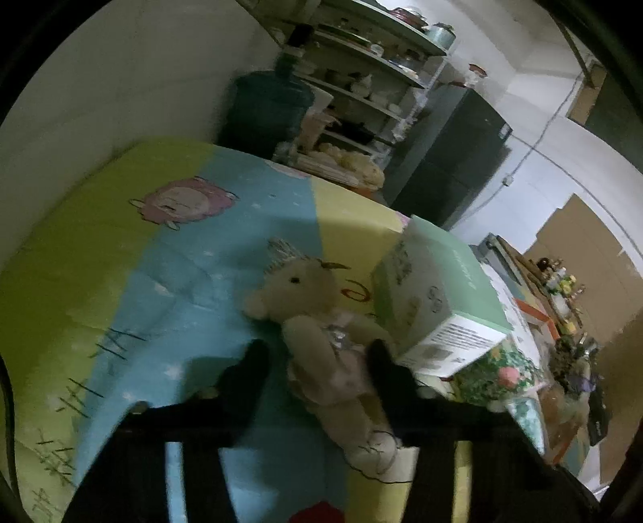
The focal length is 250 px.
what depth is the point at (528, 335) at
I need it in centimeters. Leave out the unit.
15
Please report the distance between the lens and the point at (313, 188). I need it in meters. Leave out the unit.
0.27
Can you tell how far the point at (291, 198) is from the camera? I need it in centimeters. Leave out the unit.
24
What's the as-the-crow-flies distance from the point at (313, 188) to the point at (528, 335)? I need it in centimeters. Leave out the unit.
27
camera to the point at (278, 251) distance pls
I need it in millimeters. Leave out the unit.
180
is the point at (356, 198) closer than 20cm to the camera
no
